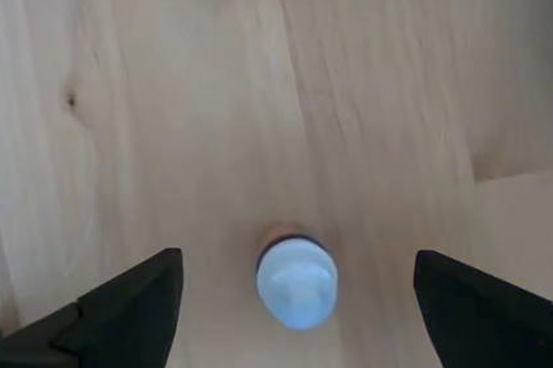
How far left/right must the TCP travel to sit in line with the small bottle @ (296, 265), in cm? Tell me briefly. Approximately 0.4 centimetres left.
Which direction, up or down in its own view, must the hand go to point right at the small bottle @ (296, 265)? Tell me briefly. Up, as the camera sees it.
Let me know the depth of the small bottle @ (296, 265). (in cm) Tell me briefly. 8.8 centimetres.
